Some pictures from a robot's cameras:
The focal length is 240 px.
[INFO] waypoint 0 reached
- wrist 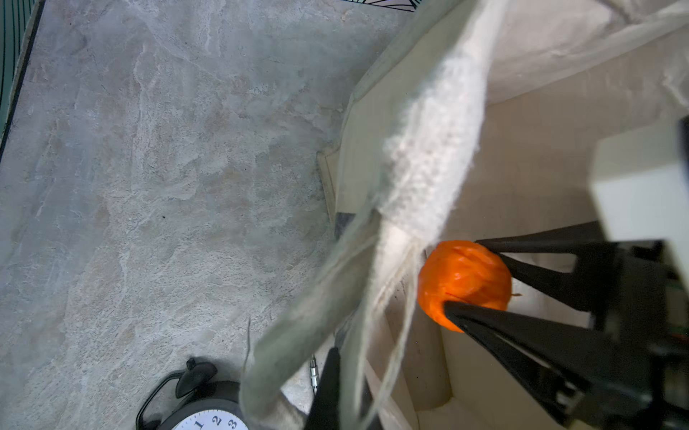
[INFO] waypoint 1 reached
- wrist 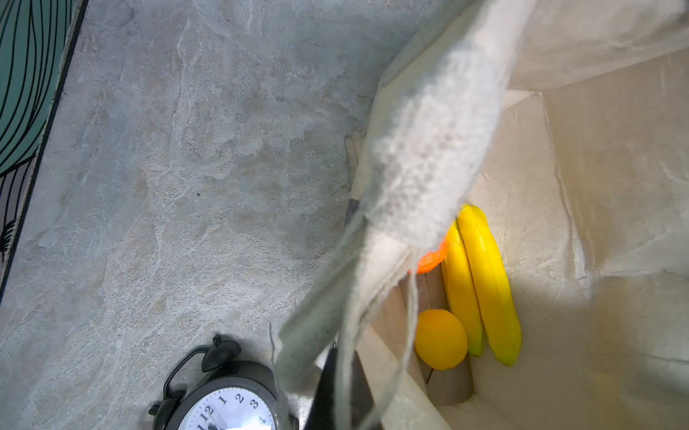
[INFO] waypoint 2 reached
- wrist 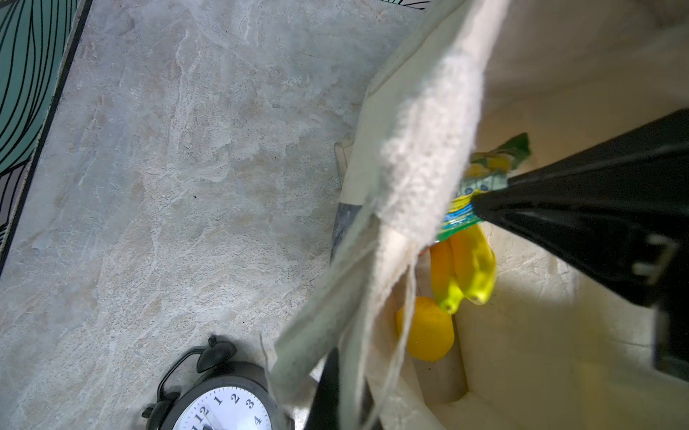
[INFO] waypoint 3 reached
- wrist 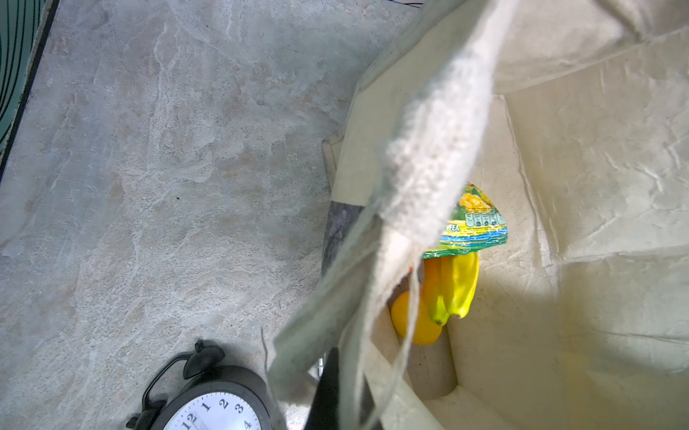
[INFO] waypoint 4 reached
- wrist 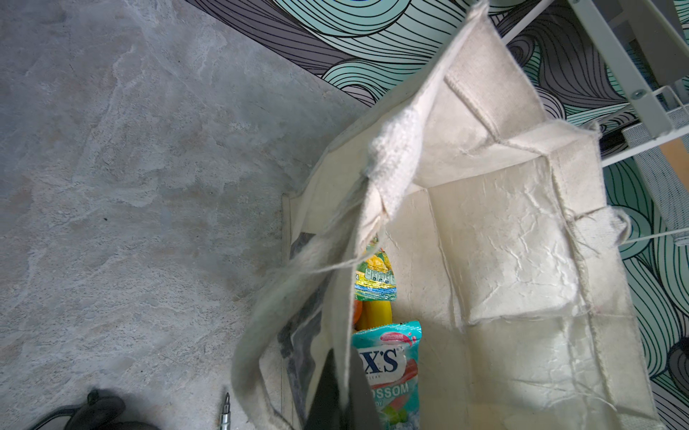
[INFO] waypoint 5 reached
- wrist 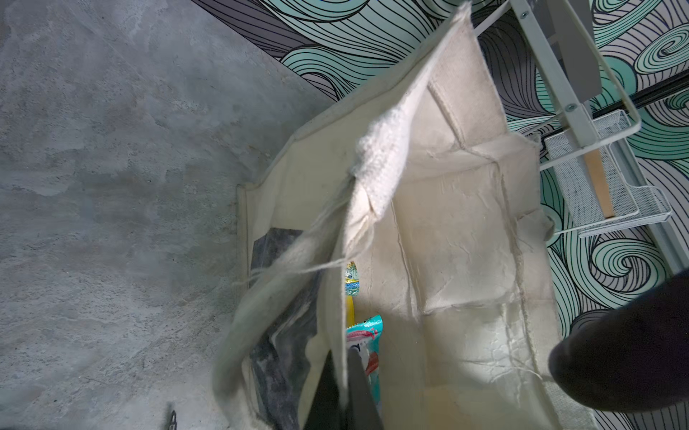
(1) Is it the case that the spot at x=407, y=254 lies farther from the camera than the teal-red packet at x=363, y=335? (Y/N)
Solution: Y
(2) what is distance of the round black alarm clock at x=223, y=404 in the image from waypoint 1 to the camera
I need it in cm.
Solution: 22.3
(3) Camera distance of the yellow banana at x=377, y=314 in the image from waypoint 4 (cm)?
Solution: 30.1
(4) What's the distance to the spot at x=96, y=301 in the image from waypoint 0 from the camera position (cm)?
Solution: 24.9
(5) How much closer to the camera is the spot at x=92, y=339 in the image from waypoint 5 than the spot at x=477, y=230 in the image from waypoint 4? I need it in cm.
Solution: 6.3
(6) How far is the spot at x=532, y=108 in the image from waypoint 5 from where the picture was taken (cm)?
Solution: 65.6
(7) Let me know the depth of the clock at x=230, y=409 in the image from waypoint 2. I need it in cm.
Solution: 22.3
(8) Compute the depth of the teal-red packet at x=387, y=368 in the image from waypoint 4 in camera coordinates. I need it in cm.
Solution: 24.8
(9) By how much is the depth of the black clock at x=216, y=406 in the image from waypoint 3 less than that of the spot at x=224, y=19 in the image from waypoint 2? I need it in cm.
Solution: 14.1
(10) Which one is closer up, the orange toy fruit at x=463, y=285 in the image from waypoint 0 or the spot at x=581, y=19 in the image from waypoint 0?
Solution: spot at x=581, y=19 in the image from waypoint 0
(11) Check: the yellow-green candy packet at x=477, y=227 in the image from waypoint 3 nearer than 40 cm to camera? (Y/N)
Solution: Y
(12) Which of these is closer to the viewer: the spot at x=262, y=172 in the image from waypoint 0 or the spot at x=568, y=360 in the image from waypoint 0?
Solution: spot at x=568, y=360 in the image from waypoint 0
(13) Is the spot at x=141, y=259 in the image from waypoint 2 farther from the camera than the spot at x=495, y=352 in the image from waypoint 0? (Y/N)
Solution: Y
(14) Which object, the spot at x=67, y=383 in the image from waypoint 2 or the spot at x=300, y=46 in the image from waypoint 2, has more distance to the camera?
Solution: spot at x=300, y=46 in the image from waypoint 2
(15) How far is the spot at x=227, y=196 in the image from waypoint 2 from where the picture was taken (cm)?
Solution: 29.7
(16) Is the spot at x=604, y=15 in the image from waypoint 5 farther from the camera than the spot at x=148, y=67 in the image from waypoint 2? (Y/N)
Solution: Y
